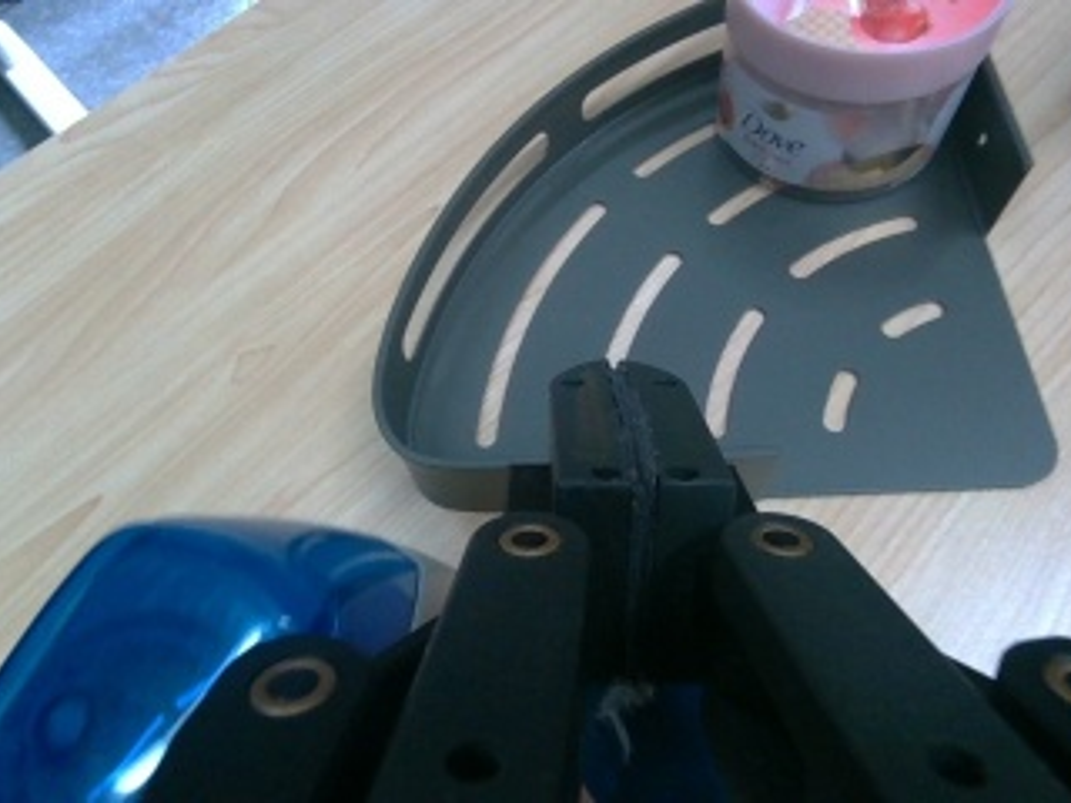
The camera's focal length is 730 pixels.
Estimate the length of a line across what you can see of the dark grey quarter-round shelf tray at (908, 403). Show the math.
True size ≈ 21.8 cm
Edge pixels: (414, 262), (986, 240)
Size in the image = √((986 - 414)² + (262 - 240)²) = 572 px
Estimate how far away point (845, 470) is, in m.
0.244
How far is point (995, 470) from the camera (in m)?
0.238
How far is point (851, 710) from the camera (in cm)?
5.3
